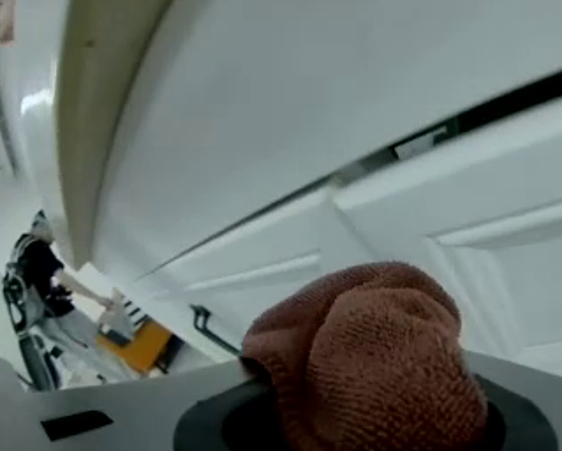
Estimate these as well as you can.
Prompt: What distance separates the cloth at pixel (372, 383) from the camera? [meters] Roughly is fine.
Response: 0.06 m

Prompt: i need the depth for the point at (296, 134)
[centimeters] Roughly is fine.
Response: 10 cm

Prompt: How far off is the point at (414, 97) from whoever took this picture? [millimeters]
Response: 69 mm

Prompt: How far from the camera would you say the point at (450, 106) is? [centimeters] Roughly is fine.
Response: 7 cm

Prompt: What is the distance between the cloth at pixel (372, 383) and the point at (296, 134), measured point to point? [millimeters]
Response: 89 mm

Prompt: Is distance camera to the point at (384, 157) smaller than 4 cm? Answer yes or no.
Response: no

